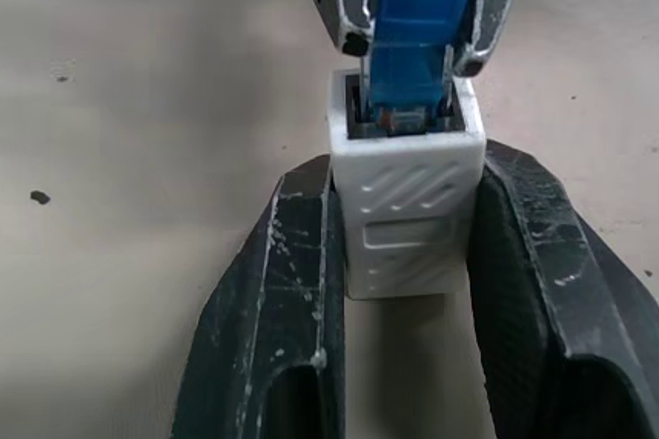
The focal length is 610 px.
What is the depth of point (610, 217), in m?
0.11
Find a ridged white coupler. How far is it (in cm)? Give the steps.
Location: (404, 209)
Edges: (335, 185), (479, 179)
Size in the image = √((479 - 335)² + (185 - 179)²) = 144 px
Actual size ≈ 2.0 cm
Depth = focal length × actual size / size in the image = 610 × 2.0 / 144 = 8.5 cm
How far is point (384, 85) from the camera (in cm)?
7.7
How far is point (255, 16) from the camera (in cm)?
14.5
